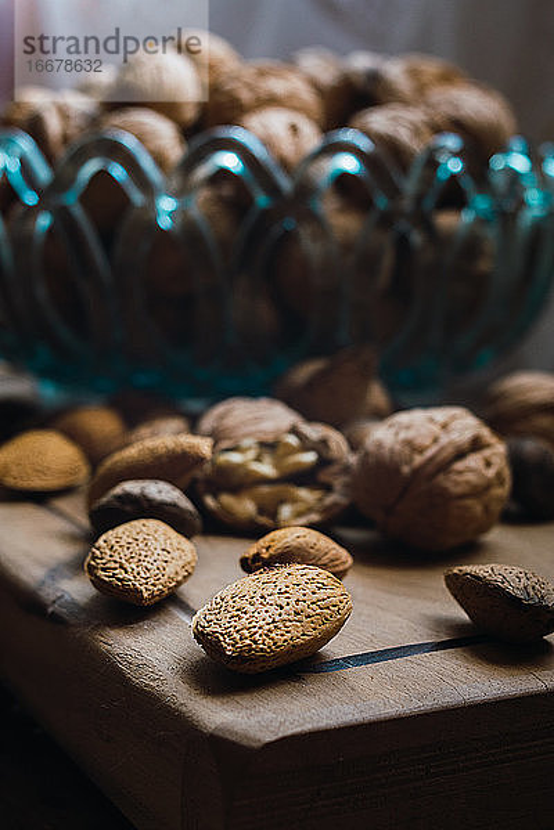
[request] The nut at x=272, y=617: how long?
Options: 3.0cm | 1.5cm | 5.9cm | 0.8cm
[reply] 3.0cm
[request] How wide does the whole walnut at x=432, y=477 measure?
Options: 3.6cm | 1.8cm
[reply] 3.6cm
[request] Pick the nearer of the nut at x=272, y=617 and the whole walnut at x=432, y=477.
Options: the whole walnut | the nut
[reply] the nut
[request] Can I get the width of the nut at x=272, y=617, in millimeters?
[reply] 18mm
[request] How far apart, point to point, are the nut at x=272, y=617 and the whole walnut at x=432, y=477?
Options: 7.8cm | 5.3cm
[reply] 7.8cm
